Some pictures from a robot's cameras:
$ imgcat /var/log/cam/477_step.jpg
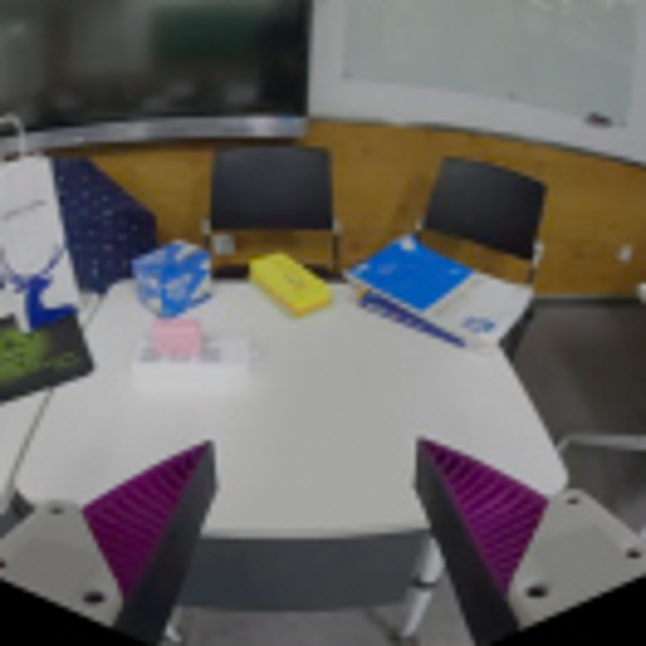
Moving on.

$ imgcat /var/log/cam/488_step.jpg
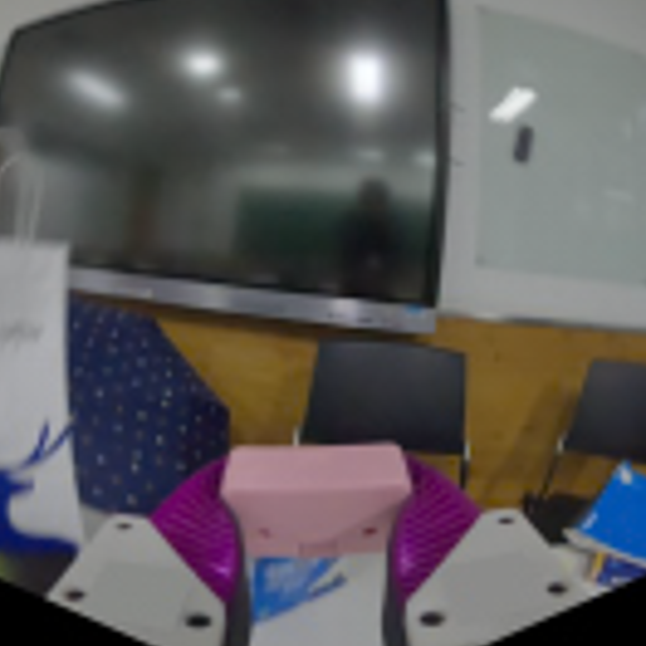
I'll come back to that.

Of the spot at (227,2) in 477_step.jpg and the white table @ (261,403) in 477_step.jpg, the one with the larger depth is the spot at (227,2) in 477_step.jpg.
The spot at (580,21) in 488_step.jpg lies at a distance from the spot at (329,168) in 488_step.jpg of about 124.2 cm.
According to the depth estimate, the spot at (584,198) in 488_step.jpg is 125.5 cm from the camera.
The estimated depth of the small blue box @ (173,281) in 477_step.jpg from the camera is 67.1 cm.
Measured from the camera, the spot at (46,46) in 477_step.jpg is 111.2 cm away.
